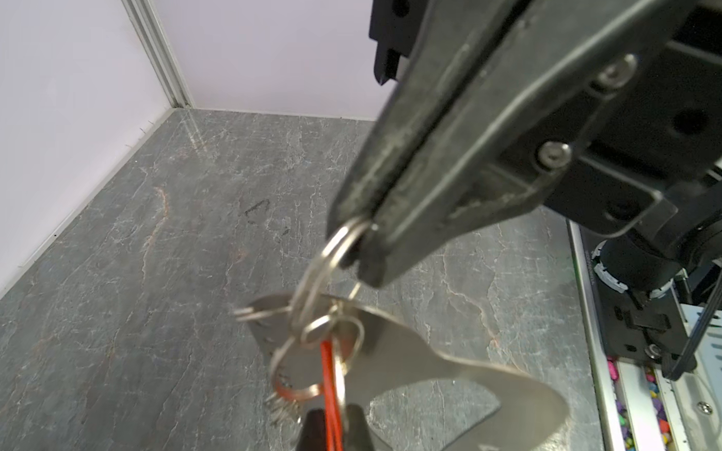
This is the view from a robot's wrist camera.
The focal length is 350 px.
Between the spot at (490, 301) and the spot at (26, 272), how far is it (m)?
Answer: 0.616 meters
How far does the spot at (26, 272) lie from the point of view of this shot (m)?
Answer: 0.445 meters
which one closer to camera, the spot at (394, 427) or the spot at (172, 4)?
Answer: The spot at (394, 427)
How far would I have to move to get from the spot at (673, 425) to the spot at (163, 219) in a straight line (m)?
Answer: 0.615 meters
